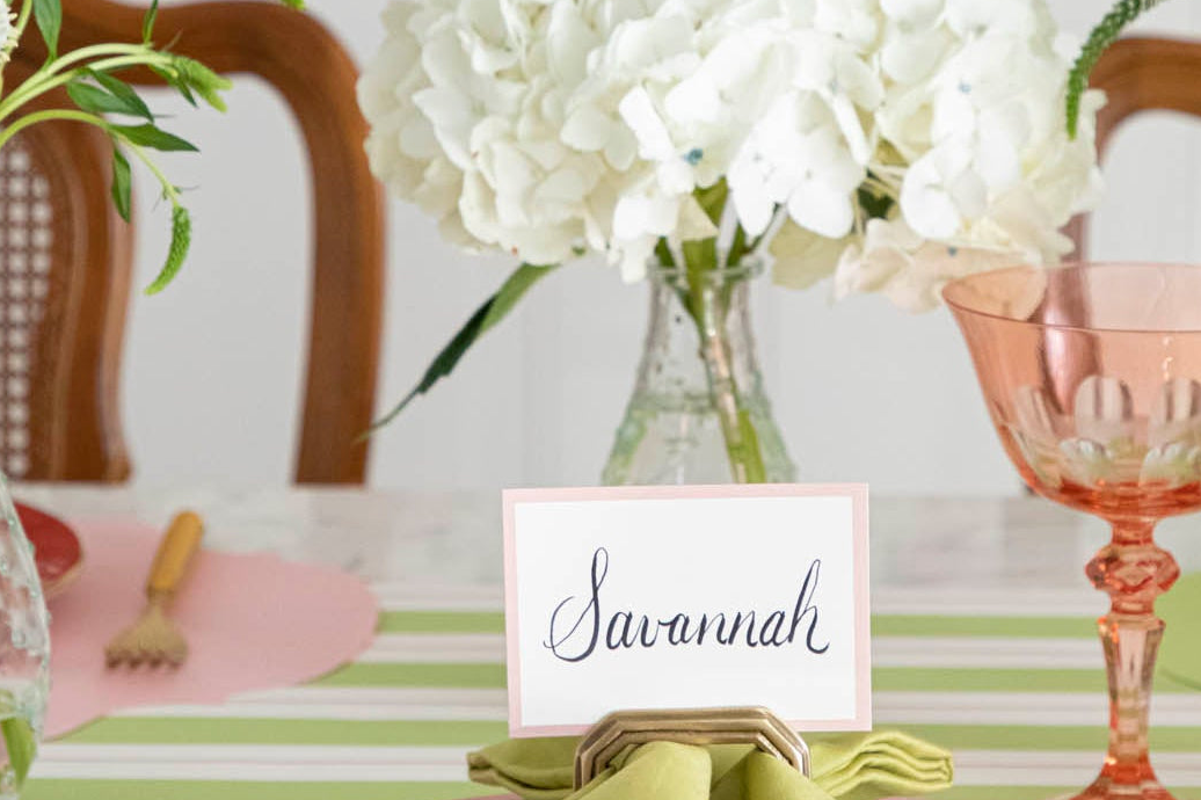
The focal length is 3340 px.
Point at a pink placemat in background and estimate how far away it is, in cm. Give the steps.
Pixel: (212, 616)
Edge pixels: (52, 638), (377, 610)
Size in the image = √((377 - 52)² + (638 - 610)²) = 326 px
Actual size ≈ 12.7 cm
Distance = focal length × actual size / size in the image = 3340 × 12.7 / 326 = 130.1 cm
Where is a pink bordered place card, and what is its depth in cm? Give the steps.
Pixel: (685, 603)
Edge pixels: (509, 603), (868, 603)
Size in the image = 868 - 509 = 359 px
Actual size ≈ 10.4 cm
Distance = focal length × actual size / size in the image = 3340 × 10.4 / 359 = 96.8 cm
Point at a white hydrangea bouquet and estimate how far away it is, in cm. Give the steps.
Pixel: (725, 88)
Edge pixels: (372, 64), (1089, 114)
Size in the image = √((1089 - 372)² + (114 - 64)²) = 719 px
Actual size ≈ 24.2 cm
Distance = focal length × actual size / size in the image = 3340 × 24.2 / 719 = 112.4 cm
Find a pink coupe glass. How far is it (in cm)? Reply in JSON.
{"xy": [1137, 463], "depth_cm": 104.8}
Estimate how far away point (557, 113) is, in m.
1.108
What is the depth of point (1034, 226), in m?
1.163
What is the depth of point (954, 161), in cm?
112.1
